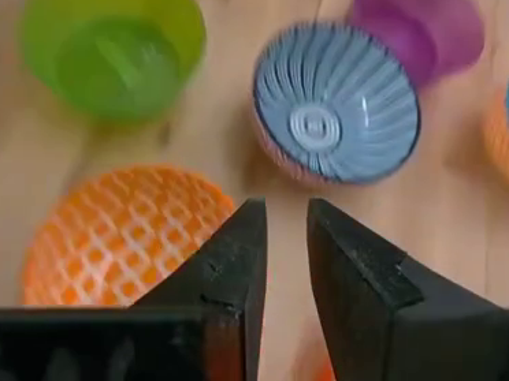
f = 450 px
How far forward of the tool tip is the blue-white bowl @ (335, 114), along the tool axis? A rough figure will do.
It's 23 cm.
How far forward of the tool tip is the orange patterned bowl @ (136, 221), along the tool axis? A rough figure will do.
It's 13 cm.
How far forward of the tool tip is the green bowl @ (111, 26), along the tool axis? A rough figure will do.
It's 25 cm.
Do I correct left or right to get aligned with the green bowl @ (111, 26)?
Hmm, left.
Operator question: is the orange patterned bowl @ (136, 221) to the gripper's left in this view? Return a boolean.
true
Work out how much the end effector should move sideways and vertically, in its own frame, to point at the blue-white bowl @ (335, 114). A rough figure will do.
Shift 6 cm right and 4 cm down.
